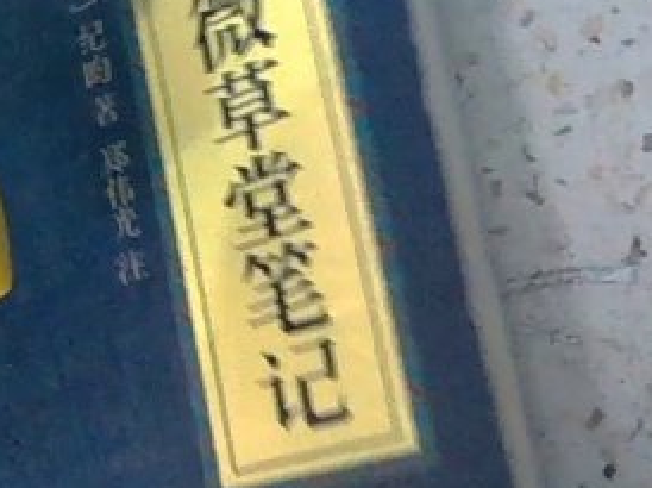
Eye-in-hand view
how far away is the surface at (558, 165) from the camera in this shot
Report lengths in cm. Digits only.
13.4
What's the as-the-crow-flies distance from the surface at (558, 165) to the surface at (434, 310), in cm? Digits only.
3.0
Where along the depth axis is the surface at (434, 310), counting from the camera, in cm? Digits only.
12.1
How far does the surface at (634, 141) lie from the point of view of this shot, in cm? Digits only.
13.1
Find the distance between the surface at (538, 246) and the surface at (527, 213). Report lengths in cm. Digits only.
0.5
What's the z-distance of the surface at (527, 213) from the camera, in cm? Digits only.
13.4
